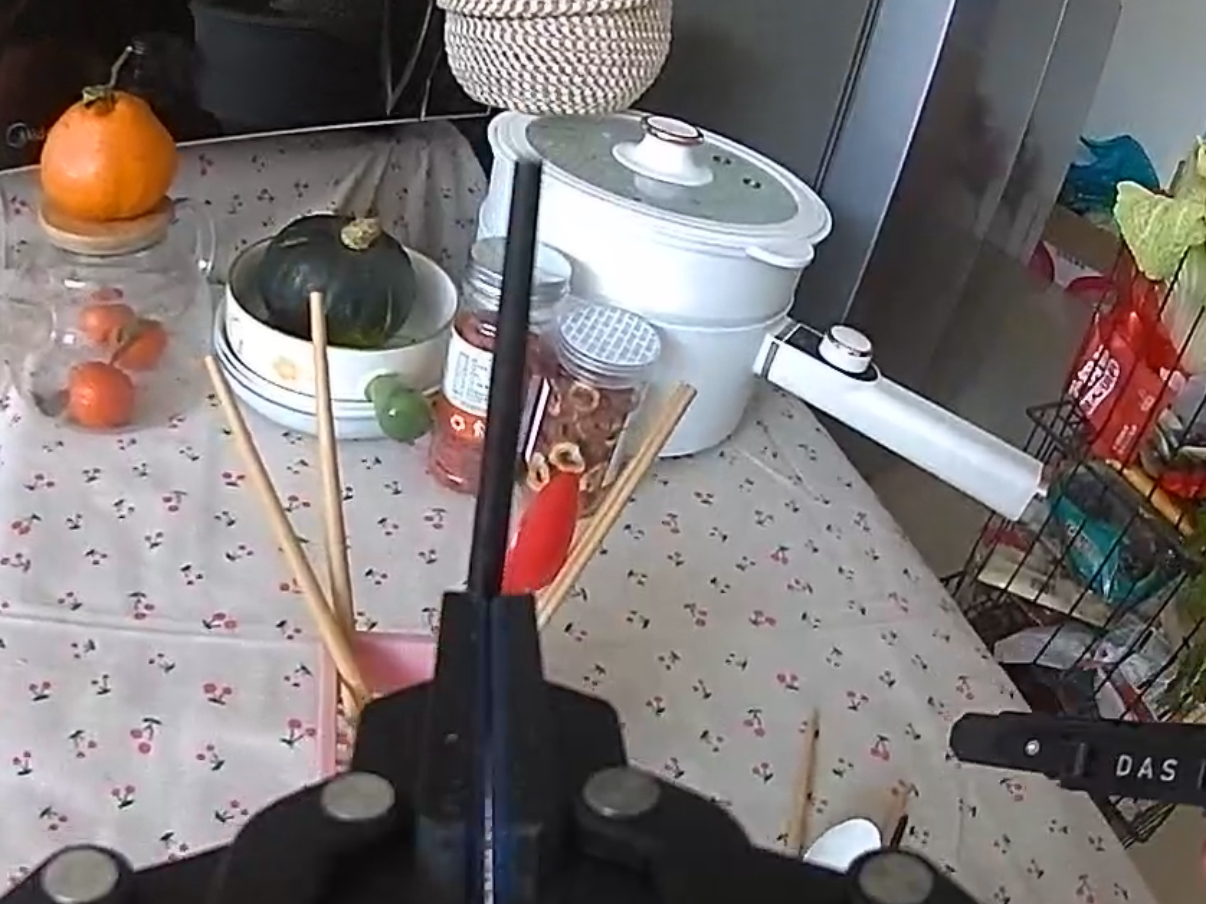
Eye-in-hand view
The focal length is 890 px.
how wide is the squash seen at (353, 259), more than 20 centimeters? Reply YES or NO.

NO.

So how far away from us is the white bowl seen at (265, 351) in this picture?

51 centimeters.

Range to the white pot seen at (681, 228)?

48 centimeters.

